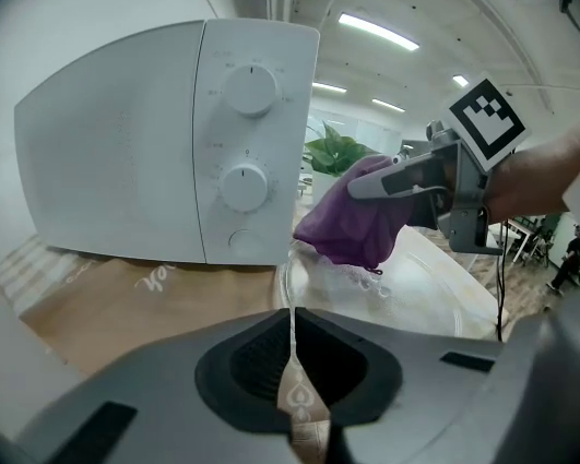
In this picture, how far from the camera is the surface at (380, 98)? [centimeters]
385.4 cm
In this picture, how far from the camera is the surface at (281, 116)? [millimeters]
119 mm
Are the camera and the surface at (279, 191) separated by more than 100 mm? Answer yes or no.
Yes
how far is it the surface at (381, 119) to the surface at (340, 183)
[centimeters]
600.0 cm
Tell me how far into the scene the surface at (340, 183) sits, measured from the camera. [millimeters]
195 mm
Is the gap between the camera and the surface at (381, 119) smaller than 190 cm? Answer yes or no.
No
